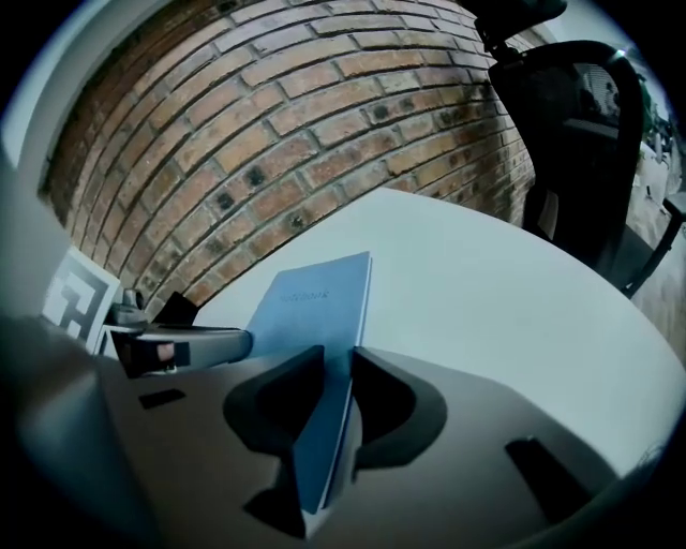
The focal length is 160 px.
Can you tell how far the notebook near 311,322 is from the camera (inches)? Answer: 5.7 inches
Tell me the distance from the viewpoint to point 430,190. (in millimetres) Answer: 383 millimetres
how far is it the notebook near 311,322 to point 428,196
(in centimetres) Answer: 43.9 centimetres
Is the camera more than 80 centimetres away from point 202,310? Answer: No
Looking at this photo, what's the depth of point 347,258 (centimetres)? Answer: 17.5 centimetres
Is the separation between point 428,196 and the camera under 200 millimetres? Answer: No
